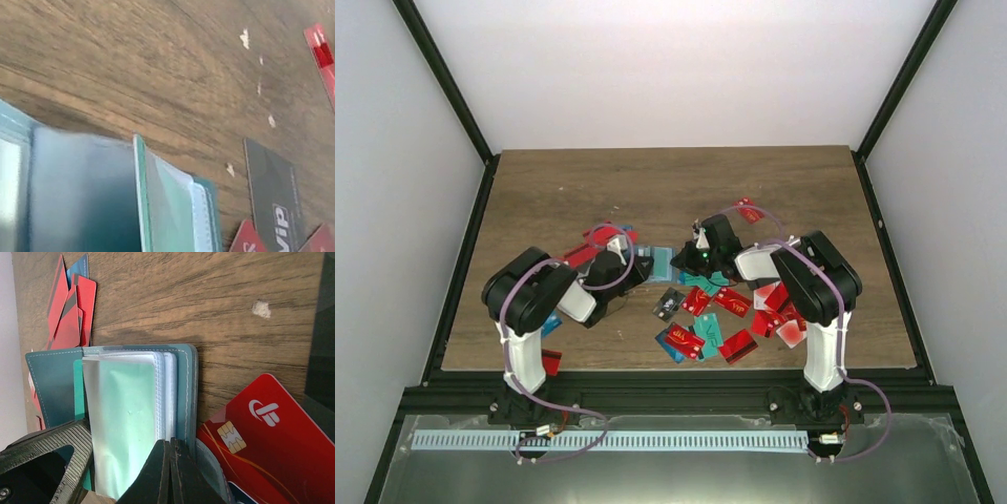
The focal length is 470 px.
The depth of pixel column 233, row 155 is 198 mm.
The depth of pixel column 290, row 13 is 333 mm.
The depth of the grey VIP card near column 275, row 208 is 215 mm.
The depth of pixel column 14, row 62 is 116 mm.
The depth of pixel column 158, row 16 is 183 mm.
